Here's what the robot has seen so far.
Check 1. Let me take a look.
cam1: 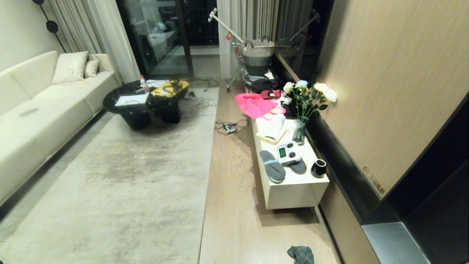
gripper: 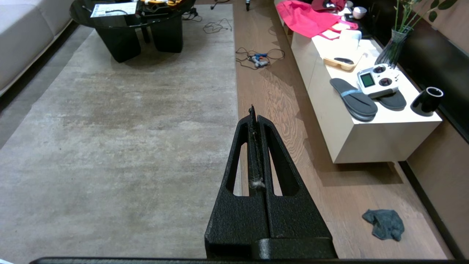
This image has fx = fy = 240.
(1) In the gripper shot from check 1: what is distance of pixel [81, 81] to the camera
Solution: 1.81 metres
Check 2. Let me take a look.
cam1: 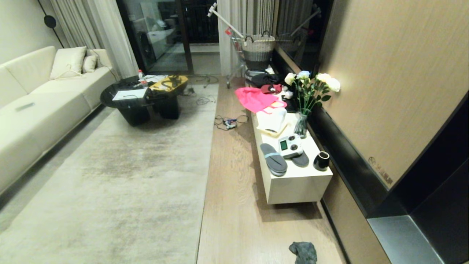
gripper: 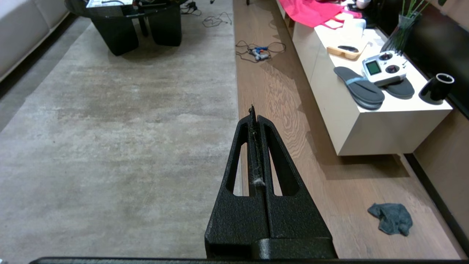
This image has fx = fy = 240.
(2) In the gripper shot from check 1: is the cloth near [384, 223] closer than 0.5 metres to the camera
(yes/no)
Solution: no
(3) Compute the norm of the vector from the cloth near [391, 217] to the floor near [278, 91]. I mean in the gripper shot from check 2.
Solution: 0.99 metres
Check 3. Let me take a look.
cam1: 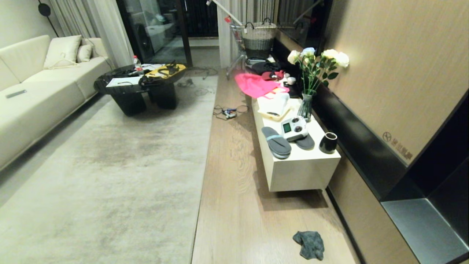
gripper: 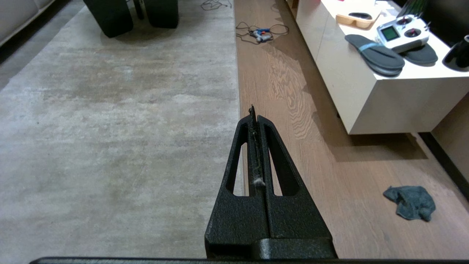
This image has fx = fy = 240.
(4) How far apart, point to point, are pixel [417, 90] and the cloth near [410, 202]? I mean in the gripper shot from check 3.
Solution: 0.42 metres
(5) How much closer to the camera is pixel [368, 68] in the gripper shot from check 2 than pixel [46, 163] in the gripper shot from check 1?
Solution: 0.29 metres
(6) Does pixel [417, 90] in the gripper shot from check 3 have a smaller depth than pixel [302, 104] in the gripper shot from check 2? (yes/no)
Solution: yes
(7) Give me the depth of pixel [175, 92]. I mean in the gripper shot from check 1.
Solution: 1.72 metres
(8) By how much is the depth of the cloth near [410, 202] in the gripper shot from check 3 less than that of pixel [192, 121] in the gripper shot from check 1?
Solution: 0.64 metres
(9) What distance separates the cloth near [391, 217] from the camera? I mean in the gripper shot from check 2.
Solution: 1.00 metres
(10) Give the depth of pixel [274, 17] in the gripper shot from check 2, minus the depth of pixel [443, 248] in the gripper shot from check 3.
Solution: 1.58 metres
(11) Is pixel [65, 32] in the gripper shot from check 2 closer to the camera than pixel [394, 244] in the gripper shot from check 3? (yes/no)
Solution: no
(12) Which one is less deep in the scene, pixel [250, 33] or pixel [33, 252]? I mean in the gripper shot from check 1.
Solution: pixel [33, 252]
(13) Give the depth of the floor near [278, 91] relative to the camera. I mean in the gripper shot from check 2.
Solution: 1.64 metres
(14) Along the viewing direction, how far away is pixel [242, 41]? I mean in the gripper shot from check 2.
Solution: 2.08 metres
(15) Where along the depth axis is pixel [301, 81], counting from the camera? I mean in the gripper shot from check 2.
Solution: 1.71 metres
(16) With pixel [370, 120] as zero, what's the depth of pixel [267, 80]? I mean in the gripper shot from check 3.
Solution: 0.50 metres
